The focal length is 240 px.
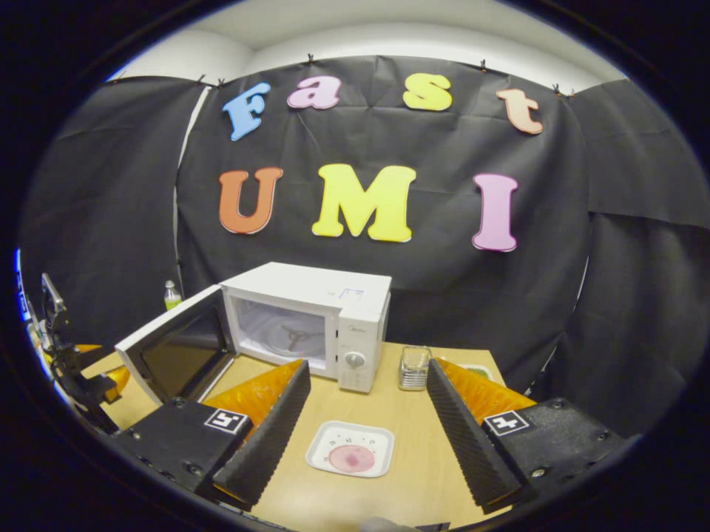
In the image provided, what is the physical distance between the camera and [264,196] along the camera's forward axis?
2.667ft

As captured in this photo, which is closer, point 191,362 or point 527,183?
point 191,362

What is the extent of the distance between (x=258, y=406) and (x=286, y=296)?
0.447 m

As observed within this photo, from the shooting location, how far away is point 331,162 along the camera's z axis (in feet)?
2.639

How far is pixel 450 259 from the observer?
0.778 meters

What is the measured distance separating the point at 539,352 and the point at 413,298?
670 mm

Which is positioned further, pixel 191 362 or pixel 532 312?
pixel 532 312

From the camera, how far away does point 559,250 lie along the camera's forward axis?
0.641 m

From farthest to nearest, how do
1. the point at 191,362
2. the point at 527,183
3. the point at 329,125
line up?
the point at 329,125, the point at 527,183, the point at 191,362

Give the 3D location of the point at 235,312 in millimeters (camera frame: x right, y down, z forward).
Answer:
(-325, 142, 567)

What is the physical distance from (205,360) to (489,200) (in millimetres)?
1039

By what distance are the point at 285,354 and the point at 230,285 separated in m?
0.253

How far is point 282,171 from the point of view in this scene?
31.33 inches

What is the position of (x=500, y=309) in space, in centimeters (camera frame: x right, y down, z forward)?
(55.0, 18.3, 75.5)

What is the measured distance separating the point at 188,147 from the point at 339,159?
81.7cm

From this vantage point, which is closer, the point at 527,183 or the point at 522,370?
the point at 527,183

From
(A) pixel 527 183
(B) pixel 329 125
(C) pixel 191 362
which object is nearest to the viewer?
(C) pixel 191 362

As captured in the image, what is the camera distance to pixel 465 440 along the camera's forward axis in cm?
6.3

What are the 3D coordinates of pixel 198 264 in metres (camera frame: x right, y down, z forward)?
(-0.716, -0.011, 0.904)

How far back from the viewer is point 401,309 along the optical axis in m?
0.854

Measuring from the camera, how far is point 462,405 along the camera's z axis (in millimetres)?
83

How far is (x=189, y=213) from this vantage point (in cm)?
83.3

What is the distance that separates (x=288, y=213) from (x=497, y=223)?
29.96 inches
